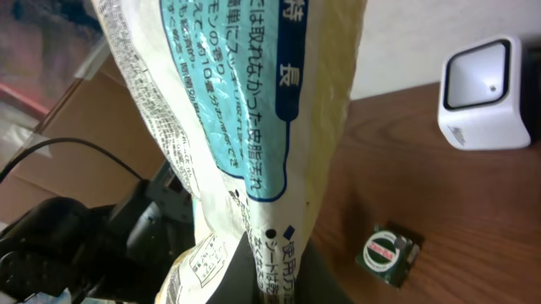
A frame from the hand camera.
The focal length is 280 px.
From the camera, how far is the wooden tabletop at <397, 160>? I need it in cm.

around 47 cm

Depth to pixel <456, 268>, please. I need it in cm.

around 31 cm

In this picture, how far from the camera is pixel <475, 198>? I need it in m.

around 0.34 m

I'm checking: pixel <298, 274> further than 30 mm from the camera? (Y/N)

Y

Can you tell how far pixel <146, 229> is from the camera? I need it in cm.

around 26 cm

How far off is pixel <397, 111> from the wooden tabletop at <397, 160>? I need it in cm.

around 13 cm

